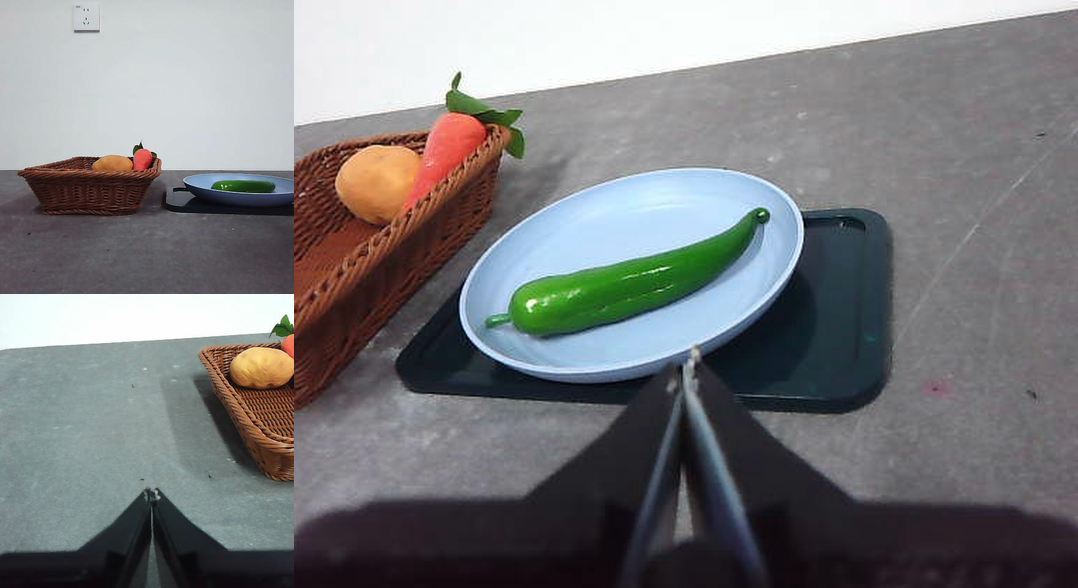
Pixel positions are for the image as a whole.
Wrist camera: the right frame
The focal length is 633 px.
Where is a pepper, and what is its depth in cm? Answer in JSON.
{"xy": [631, 286], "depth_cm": 33.8}
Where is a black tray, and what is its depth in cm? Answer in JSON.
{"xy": [840, 328], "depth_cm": 31.5}
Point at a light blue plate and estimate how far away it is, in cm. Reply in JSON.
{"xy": [644, 217], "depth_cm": 43.6}
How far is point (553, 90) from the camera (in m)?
0.796
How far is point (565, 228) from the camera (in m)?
0.434
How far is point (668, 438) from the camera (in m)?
0.101
